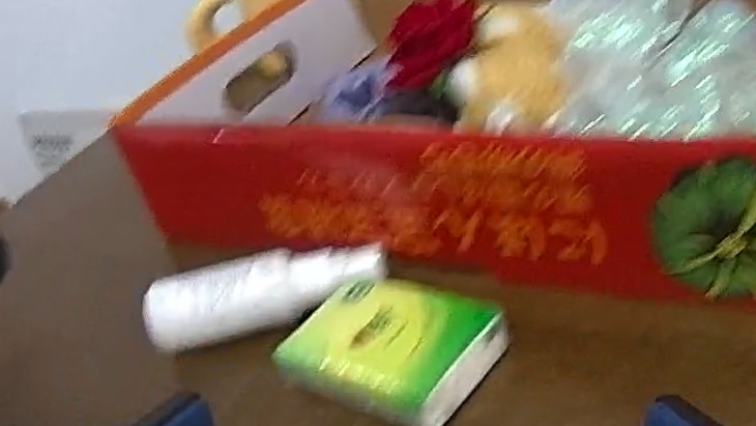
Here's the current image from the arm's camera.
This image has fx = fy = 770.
If this photo were flipped top-to-bottom, which side of the white bottle at 255,294 would the green tissue pack be on: left or right? Answer: Right.
If the white bottle at 255,294 is pushed straight away from the green tissue pack, which way does the white bottle at 255,294 slide in the image, right or left? Answer: Left.
Moving the box at 534,211 which way, right or left, would make it less off-centre in the picture? Answer: Left.
